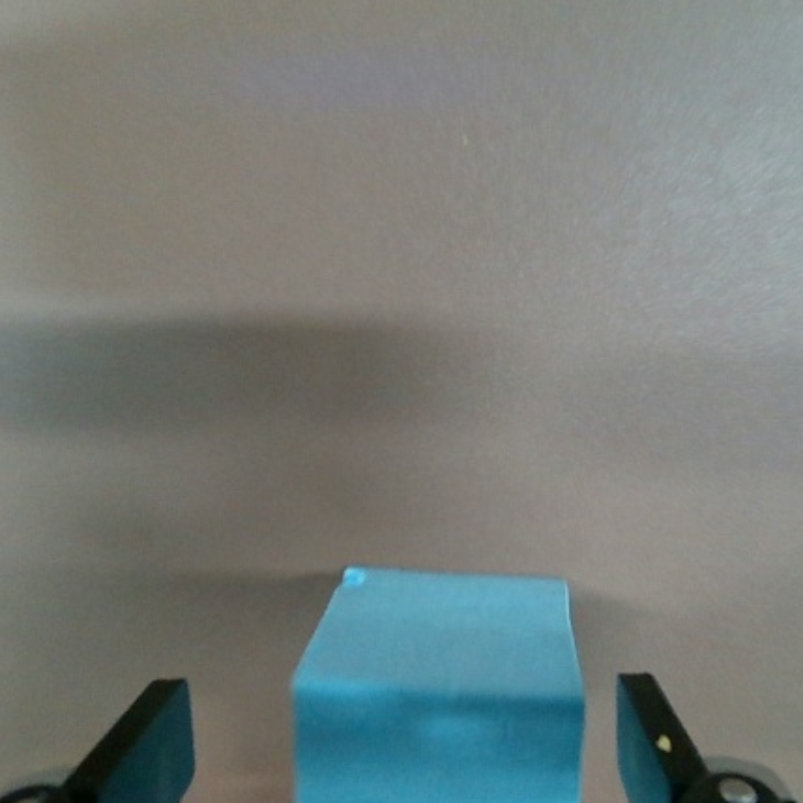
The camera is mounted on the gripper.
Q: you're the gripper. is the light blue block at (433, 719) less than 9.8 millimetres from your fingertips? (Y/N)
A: N
